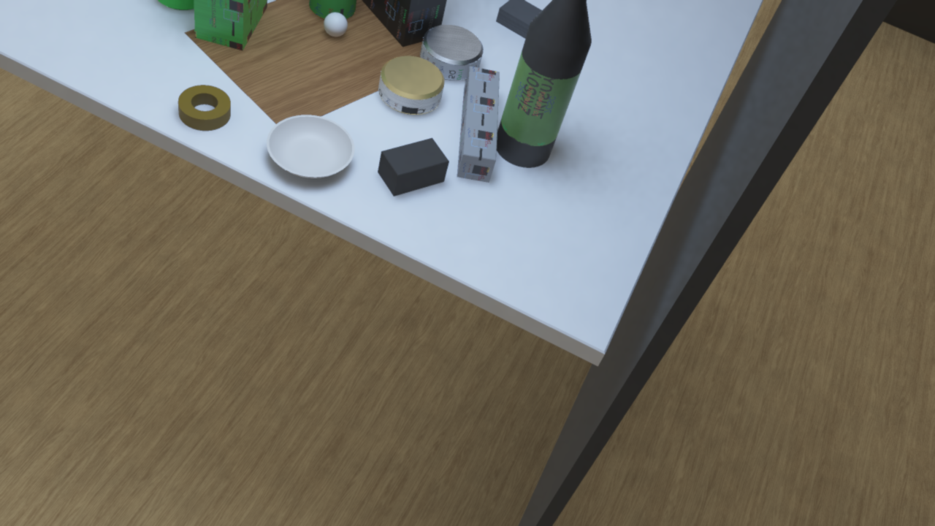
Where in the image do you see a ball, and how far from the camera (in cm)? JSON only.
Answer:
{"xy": [335, 24], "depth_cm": 127.8}

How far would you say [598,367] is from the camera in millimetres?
1791

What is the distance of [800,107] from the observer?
29.00 inches

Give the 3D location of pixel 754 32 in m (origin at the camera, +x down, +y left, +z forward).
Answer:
(-0.785, -0.979, 3.182)

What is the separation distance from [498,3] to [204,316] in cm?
101.9

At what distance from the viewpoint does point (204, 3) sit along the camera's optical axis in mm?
1199

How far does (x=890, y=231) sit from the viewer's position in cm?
267.9

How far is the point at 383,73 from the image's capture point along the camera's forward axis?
4.012 ft

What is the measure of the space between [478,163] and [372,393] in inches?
38.20

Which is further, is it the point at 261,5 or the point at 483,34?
the point at 483,34

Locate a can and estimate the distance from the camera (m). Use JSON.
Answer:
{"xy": [411, 85], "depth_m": 1.218}

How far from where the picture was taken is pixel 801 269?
250.9 cm

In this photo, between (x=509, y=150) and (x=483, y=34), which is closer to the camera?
(x=509, y=150)

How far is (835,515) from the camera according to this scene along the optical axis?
2051 mm

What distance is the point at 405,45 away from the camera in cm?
131.7

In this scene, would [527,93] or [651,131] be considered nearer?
[527,93]

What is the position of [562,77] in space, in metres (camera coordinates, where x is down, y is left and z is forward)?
(-0.218, -0.111, 1.100)

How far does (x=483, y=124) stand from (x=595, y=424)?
1.330 feet

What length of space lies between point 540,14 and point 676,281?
34.3 centimetres
